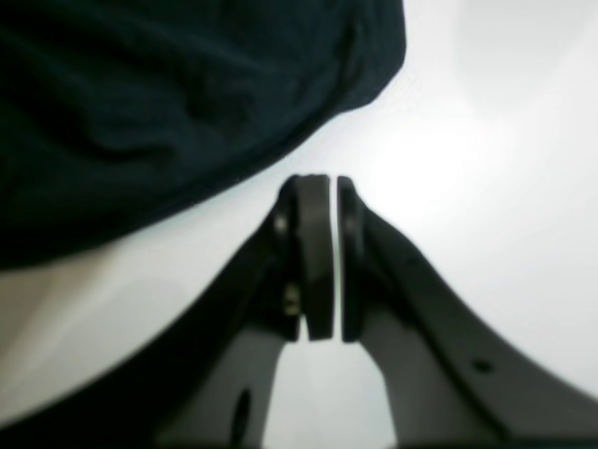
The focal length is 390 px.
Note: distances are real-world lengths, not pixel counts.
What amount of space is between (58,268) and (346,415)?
0.517 ft

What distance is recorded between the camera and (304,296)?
96 millimetres

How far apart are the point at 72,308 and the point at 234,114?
10.6cm

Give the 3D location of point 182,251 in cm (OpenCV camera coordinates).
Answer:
(-5.1, 1.2, 17.9)

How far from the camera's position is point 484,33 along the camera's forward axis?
22.6 centimetres

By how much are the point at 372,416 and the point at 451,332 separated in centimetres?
18.2

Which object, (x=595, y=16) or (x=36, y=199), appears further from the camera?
(x=595, y=16)

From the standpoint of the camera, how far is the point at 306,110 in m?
0.19

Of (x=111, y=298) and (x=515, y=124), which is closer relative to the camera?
(x=111, y=298)

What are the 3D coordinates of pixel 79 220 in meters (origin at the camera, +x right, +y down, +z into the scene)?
(-0.086, -0.001, 0.161)

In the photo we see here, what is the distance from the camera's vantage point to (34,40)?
6.13 inches

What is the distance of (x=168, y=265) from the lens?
0.18 m

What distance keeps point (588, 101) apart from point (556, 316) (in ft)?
0.50

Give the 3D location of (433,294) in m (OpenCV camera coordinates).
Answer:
(0.025, 0.013, 0.070)

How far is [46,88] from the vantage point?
155 millimetres

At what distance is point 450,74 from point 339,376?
0.595ft

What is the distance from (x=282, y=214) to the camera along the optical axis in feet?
0.31

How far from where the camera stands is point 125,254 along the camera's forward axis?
171 millimetres

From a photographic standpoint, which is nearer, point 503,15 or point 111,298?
point 111,298

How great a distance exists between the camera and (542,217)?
0.825ft
